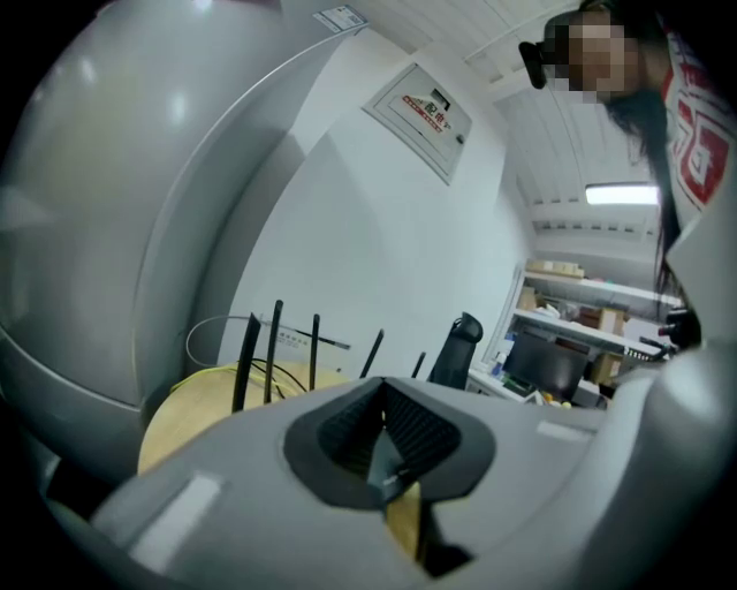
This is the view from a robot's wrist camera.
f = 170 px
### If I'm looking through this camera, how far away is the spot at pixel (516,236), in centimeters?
141.2 centimetres.

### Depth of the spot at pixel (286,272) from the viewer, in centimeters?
45.0 centimetres.

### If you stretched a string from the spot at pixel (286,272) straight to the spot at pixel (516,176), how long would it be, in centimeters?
229.6 centimetres.

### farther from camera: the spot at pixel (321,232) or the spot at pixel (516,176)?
The spot at pixel (516,176).

